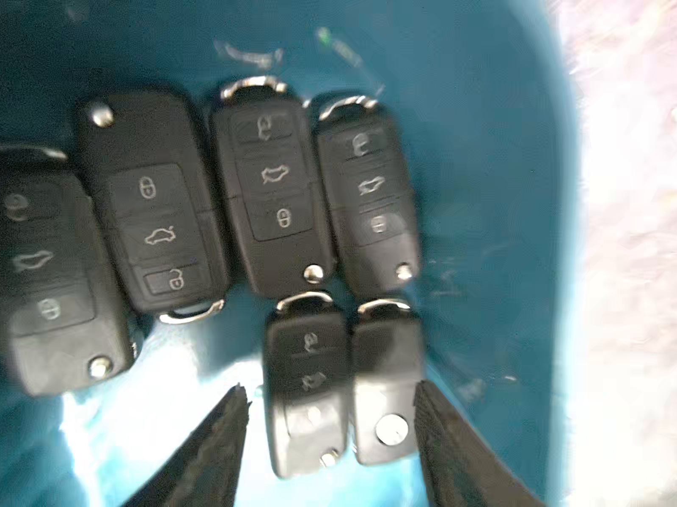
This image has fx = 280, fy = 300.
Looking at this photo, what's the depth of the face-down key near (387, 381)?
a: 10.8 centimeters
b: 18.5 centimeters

a

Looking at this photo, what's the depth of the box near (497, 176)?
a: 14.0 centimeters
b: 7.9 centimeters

b

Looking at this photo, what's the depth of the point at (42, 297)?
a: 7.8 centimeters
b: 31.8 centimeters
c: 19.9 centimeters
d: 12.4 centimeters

a

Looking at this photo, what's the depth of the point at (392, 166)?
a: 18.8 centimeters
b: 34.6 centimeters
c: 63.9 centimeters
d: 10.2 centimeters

d

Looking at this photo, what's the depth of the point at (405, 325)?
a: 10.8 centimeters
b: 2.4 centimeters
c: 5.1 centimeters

a

